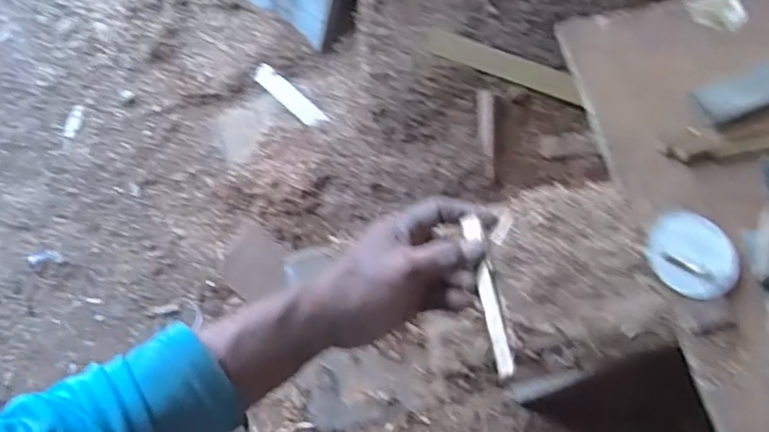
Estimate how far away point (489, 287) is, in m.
0.46
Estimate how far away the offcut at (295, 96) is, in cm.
145.3
